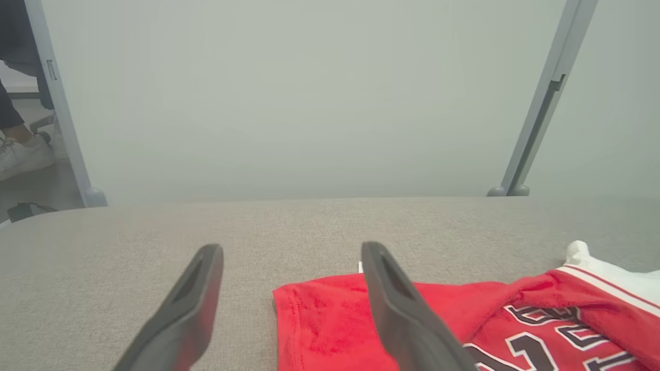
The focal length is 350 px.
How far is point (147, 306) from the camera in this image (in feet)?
0.907

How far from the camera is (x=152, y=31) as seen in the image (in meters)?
0.631

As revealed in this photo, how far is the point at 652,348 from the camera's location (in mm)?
245

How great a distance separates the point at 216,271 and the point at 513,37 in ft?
2.721

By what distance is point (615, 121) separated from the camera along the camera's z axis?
2.883 ft

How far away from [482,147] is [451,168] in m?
0.082

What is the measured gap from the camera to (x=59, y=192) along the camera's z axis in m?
1.277

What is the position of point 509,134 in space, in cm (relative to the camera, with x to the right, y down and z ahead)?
(40.4, -11.2, 84.8)

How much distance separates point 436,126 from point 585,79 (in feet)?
1.097

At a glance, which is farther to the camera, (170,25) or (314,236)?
(170,25)

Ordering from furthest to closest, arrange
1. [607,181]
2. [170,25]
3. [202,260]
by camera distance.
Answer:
[607,181] → [170,25] → [202,260]

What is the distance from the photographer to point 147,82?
665 mm

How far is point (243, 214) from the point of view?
1.439ft

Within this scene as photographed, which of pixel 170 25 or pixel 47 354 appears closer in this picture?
pixel 47 354

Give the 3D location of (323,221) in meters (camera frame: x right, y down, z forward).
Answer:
(-0.009, 0.045, 0.430)

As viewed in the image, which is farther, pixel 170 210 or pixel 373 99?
pixel 373 99

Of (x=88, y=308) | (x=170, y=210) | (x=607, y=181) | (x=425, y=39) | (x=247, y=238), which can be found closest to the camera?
(x=88, y=308)

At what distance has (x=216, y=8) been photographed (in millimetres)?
635

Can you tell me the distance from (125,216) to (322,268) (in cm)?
26.9

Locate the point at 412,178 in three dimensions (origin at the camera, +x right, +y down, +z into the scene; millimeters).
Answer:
(191, -14, 858)

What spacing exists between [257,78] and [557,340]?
62.6cm

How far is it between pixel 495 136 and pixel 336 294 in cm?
70.4

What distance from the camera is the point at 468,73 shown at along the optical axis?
76.9cm
